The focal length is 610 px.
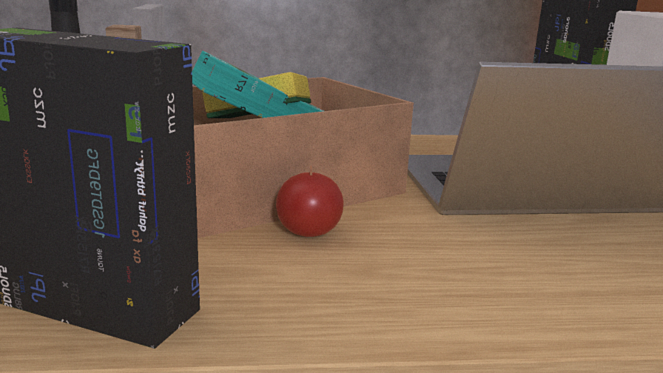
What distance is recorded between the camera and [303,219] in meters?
0.621

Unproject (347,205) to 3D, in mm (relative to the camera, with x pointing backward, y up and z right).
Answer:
(-746, -23, 19)

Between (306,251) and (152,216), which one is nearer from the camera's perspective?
(152,216)

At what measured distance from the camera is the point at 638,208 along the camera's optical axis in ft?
2.498

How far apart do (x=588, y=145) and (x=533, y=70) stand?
0.440ft

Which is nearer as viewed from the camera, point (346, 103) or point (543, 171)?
point (543, 171)

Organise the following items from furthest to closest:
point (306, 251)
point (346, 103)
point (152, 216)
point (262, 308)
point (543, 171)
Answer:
point (346, 103), point (543, 171), point (306, 251), point (262, 308), point (152, 216)

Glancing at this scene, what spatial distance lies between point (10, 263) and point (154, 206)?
0.151m

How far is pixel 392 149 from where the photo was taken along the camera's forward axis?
0.761 m

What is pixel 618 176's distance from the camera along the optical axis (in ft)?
2.358

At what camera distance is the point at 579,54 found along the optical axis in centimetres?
189.3

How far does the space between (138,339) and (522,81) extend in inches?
16.96

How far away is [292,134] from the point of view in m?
0.668

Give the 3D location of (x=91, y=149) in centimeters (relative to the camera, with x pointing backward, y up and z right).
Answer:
(-41.6, 2.6, -16.4)

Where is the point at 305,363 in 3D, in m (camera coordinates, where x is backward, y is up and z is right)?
(-0.444, -0.129, -0.019)

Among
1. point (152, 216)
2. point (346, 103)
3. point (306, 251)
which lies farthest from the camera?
point (346, 103)

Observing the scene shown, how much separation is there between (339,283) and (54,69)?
0.297 m

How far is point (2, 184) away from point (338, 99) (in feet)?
1.670

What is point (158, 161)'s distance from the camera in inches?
16.51

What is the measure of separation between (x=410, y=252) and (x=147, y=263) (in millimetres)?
290

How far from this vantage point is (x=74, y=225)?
44.4 cm

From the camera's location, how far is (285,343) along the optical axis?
467mm
